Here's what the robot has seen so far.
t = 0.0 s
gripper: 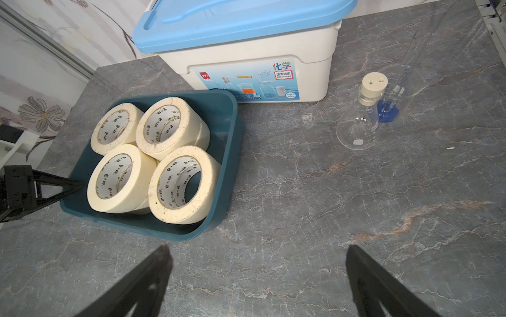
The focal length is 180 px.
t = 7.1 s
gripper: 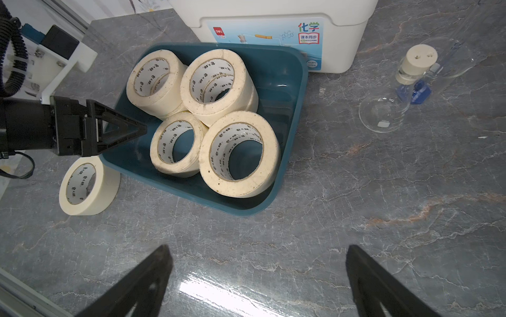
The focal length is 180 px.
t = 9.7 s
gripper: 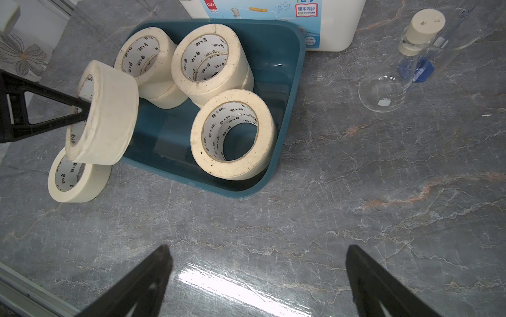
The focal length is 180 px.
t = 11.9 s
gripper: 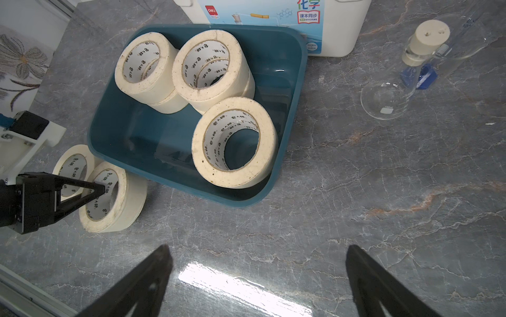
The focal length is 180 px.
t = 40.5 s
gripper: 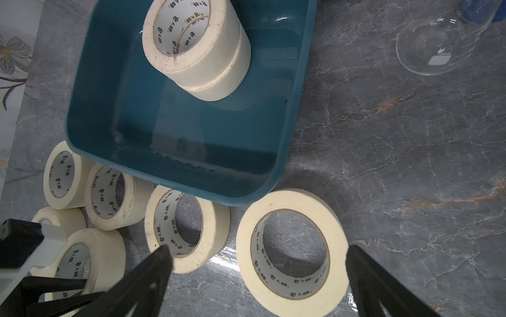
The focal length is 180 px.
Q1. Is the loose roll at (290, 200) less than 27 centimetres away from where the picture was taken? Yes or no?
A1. Yes.

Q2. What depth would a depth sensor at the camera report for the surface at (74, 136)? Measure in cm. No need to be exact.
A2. 28

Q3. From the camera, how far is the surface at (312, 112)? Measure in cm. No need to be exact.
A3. 22

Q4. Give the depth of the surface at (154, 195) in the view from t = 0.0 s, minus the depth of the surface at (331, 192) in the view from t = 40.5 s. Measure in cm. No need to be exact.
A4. 8

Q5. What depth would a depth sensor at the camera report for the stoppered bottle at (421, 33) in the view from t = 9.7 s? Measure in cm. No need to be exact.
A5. 16

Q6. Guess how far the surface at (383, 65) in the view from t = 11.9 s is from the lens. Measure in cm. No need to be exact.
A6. 28

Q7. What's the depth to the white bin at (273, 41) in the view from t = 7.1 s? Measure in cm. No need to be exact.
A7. 28

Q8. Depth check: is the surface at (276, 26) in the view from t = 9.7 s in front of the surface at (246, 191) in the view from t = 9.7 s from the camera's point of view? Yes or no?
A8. No.

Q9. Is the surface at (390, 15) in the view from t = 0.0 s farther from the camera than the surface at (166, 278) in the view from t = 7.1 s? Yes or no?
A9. Yes.

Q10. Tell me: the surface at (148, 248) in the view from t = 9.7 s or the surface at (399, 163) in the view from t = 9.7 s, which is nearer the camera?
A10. surface at (399, 163) in the view from t = 9.7 s

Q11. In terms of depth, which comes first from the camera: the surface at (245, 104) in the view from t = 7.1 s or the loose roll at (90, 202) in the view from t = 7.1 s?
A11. surface at (245, 104) in the view from t = 7.1 s

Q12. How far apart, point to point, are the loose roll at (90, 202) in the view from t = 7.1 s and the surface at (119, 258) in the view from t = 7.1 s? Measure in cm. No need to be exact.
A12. 12

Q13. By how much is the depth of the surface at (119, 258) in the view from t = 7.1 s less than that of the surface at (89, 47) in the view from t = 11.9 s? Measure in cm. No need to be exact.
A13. 18

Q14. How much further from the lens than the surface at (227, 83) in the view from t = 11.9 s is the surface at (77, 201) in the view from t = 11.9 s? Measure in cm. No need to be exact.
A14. 4

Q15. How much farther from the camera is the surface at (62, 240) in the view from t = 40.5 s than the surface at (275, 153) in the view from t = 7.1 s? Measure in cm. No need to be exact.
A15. 6

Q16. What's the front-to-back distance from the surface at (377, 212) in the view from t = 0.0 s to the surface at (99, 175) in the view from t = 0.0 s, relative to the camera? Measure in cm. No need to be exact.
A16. 7

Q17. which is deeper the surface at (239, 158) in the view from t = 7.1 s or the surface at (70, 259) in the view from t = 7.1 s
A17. surface at (70, 259) in the view from t = 7.1 s

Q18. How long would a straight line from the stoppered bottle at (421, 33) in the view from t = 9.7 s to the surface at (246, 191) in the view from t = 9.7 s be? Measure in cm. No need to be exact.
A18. 22

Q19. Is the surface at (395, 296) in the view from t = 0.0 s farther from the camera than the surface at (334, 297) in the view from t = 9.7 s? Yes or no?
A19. No.

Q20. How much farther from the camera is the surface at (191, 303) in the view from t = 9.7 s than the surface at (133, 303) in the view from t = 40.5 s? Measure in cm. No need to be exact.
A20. 20

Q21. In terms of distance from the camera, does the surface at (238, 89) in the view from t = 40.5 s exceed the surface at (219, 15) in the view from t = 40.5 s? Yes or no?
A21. Yes.

